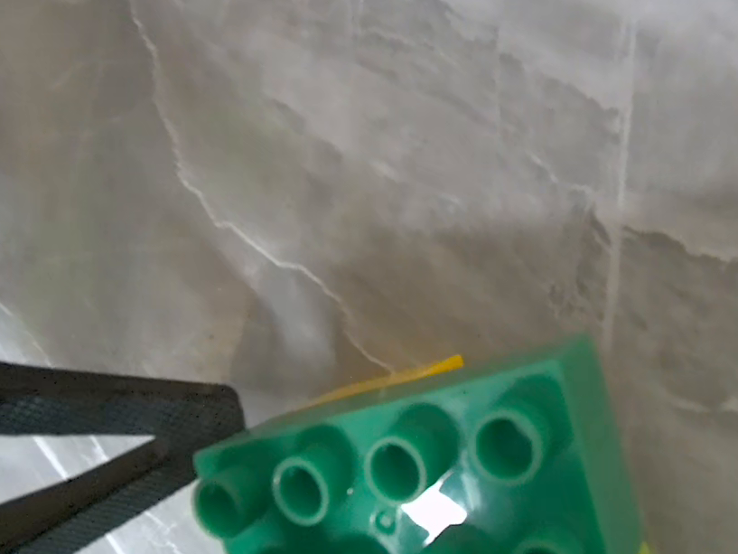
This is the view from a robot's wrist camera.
[INFO] range to point (727, 353): 0.093 m
[INFO] measured depth of point (485, 334): 0.117 m
[INFO] distance camera to point (308, 65): 0.133 m
[INFO] lens-to-point (130, 145) distance: 0.161 m
[INFO] point (485, 334) distance from point (578, 164): 0.035 m
[INFO] closer to viewer point (249, 217) vs point (578, 164): point (578, 164)
[INFO] point (310, 439) depth from viewpoint: 0.091 m
